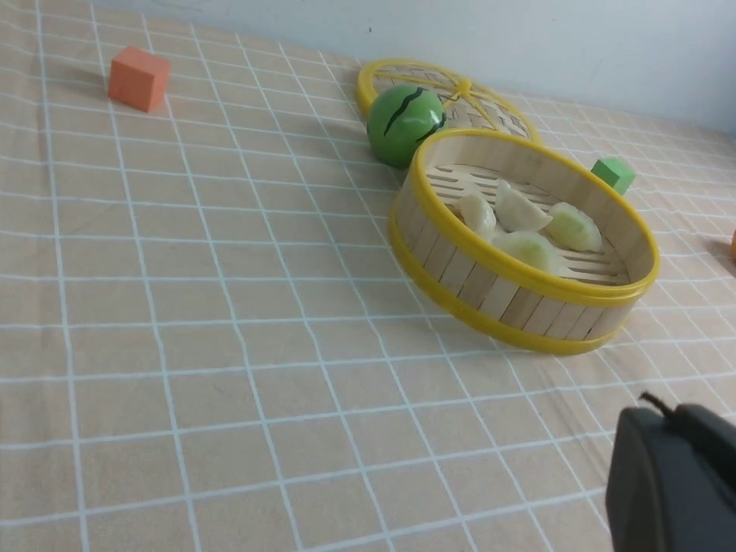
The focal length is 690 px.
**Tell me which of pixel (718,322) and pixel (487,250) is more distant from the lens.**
Pixel (718,322).

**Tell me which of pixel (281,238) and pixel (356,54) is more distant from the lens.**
Pixel (356,54).

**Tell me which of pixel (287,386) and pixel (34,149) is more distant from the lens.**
Pixel (34,149).

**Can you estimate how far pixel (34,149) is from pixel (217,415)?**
25.9 cm.

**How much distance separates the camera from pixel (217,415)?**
39.1 cm.

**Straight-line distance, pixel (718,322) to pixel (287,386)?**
48.4 cm.

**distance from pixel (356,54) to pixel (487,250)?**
44.6 cm.

